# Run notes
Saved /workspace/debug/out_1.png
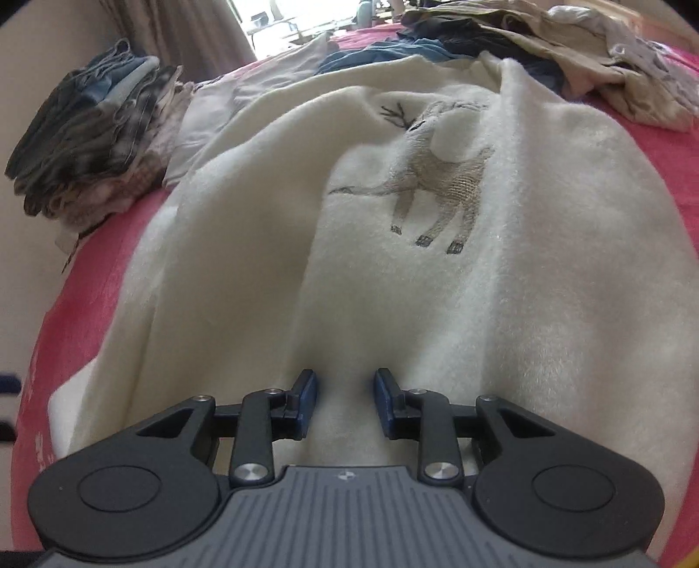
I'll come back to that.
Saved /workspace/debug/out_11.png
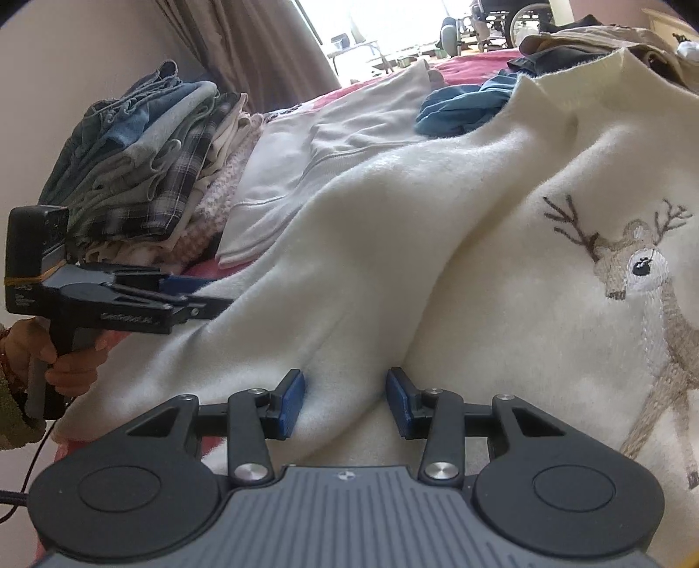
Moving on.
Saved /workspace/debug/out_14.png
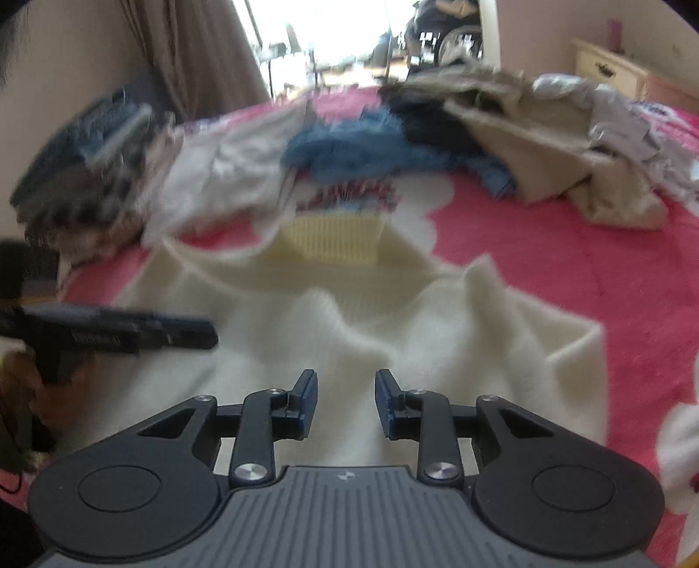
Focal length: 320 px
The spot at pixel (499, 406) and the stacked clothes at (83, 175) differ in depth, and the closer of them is the spot at pixel (499, 406).
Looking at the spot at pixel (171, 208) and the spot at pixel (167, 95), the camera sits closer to the spot at pixel (171, 208).
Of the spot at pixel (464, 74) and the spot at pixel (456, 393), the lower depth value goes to the spot at pixel (456, 393).
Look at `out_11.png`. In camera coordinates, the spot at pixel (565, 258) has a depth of 153 mm.
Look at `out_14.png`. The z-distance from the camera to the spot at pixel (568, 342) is 183 mm.
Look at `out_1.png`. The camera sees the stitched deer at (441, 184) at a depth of 184 mm.
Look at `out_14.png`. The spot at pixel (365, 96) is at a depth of 576 mm.
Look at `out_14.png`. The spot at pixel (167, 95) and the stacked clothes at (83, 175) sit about 1351 mm from each other.
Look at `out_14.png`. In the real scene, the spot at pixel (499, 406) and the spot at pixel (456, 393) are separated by 109 mm, point to point.
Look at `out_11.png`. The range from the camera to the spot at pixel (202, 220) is 320 mm.
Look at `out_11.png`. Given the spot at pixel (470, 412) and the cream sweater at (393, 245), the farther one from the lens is the cream sweater at (393, 245).
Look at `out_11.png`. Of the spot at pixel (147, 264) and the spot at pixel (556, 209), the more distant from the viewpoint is the spot at pixel (147, 264).
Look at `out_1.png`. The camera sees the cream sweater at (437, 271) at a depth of 148 mm.
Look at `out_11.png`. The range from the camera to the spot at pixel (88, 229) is 288 mm.
